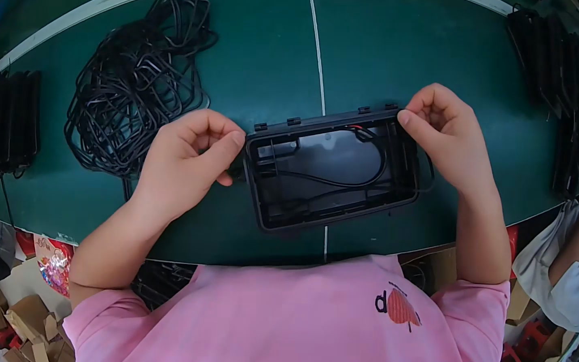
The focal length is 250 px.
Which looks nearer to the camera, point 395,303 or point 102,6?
point 395,303

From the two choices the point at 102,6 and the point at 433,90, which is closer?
the point at 433,90

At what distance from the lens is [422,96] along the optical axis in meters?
0.211

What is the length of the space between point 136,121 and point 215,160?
0.181 metres

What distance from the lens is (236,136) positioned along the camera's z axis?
0.691 ft

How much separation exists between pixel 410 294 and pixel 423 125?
185 mm

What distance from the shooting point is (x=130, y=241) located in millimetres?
198

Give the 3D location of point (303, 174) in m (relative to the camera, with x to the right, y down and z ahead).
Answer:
(0.016, -0.007, 0.267)

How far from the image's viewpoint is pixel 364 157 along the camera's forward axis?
0.270 m

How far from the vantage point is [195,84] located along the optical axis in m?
0.278

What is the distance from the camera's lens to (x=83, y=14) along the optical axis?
249 mm

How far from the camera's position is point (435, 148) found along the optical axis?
205mm

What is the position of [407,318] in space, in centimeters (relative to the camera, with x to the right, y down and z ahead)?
(11.7, 13.4, 19.4)

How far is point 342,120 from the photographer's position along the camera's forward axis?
233 mm

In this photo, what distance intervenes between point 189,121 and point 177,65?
0.465ft

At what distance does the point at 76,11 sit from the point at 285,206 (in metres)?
0.529

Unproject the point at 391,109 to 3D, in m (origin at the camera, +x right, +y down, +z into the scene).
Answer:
(0.109, -0.072, 0.238)

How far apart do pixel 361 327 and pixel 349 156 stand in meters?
0.176

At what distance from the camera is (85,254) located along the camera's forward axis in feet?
0.670

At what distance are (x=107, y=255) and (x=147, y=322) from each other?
8.5 centimetres
